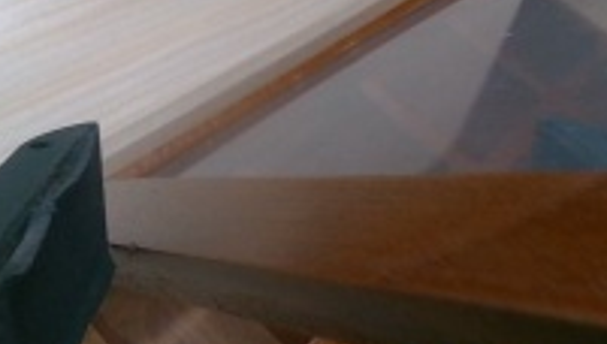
For this image, is the camera closer to the spot at pixel (x=34, y=206) or not, when compared with the spot at pixel (x=228, y=19)? Yes or no? Answer: Yes
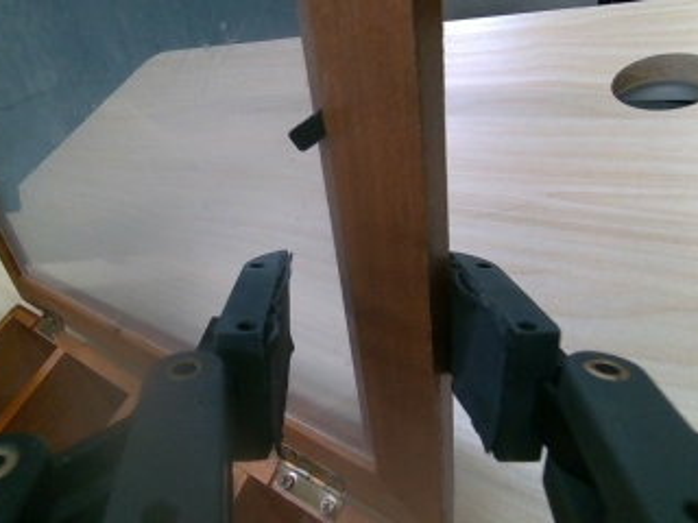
For this image, is the camera closer to the spot at pixel (x=504, y=177) or not, when compared with the spot at pixel (x=393, y=280)? Yes or no? Answer: No
